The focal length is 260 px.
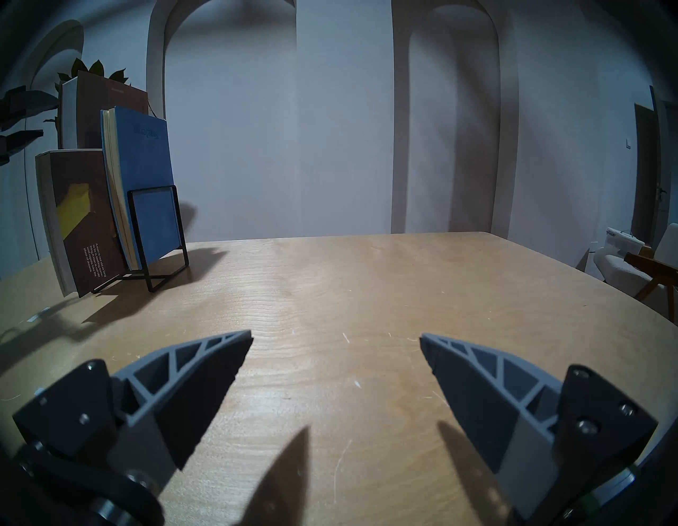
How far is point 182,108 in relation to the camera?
1.33 m

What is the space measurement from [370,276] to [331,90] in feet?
4.02

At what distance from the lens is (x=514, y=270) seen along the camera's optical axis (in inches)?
15.28

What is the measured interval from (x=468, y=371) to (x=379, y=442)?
9.5 cm

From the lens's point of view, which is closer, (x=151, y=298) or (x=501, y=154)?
(x=151, y=298)

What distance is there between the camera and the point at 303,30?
1113 millimetres

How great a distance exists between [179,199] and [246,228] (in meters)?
0.44

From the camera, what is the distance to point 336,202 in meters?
1.41

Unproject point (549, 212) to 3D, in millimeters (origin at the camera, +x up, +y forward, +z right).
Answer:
(343, 1533, 1432)

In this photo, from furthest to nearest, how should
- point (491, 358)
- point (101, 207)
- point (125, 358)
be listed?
point (101, 207) > point (125, 358) > point (491, 358)

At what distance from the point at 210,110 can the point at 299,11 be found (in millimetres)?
710

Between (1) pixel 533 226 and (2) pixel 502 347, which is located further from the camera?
(1) pixel 533 226

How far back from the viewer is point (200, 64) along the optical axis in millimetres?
1259

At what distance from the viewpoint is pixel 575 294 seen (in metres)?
0.30

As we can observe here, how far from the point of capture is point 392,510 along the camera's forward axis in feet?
0.34

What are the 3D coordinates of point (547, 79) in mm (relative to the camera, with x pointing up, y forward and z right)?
(1157, 1257, 1328)

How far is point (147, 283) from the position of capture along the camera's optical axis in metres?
0.34
